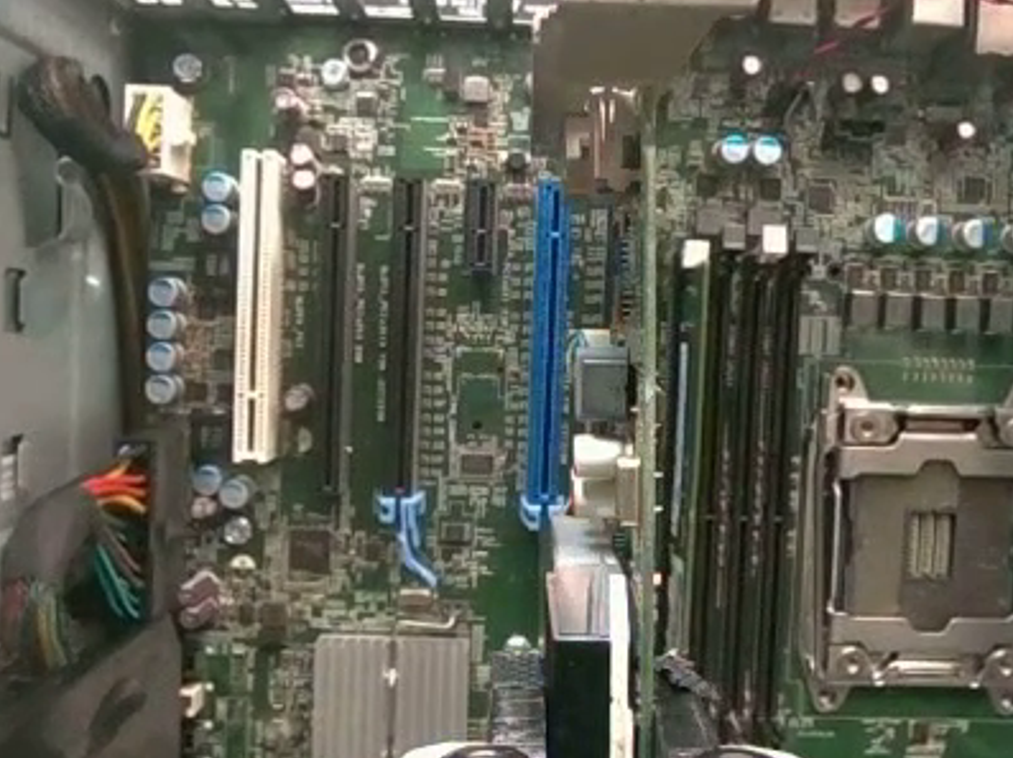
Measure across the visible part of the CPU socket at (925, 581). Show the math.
Real span ~ 8.2 cm
Endpoints: (921, 684), (932, 406)
Span in the image = sqrt((932 - 921)**2 + (684 - 406)**2) = 278 px
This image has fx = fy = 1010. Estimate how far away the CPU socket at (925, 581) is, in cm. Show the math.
Depth = focal length * real span / span in the image = 1010 * 8.2 / 278 = 29.8 cm
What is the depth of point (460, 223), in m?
0.289
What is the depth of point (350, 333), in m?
0.287
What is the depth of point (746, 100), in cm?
29.0
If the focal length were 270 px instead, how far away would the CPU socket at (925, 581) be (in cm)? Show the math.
Depth = focal length * real span / span in the image = 270 * 8.2 / 278 = 8.0 cm
